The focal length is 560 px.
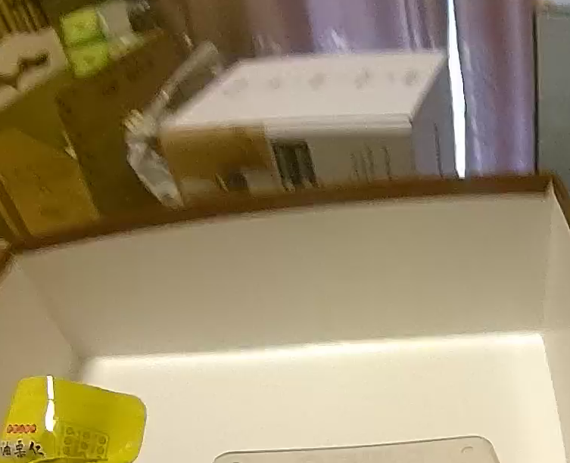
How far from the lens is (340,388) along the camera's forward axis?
12.09 inches

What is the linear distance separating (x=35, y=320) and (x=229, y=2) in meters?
1.245

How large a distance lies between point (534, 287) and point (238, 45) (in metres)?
1.313

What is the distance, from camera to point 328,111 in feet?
1.064

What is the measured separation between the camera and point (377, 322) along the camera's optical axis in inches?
12.51

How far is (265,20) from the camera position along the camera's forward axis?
137.1cm

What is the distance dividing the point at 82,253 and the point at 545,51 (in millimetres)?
267

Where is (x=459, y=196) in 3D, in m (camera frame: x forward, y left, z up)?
(0.263, -0.082, 0.019)

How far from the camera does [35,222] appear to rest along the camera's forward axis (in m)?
1.084

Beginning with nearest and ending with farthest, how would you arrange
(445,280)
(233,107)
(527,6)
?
(445,280)
(233,107)
(527,6)

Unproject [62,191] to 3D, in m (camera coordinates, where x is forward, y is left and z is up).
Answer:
(0.978, 0.402, 0.088)

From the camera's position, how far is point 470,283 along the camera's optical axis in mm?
289

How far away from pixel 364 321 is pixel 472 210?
94mm

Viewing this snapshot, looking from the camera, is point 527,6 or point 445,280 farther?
point 527,6

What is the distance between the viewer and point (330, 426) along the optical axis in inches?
11.31

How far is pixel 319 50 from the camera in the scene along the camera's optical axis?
1.342 m

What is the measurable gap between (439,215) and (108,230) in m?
0.179

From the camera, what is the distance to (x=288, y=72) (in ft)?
1.311

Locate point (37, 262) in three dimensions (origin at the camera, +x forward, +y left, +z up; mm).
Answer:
(329, 153, -12)

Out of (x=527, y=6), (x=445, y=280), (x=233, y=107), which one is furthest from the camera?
(x=527, y=6)

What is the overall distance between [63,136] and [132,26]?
14.91 inches
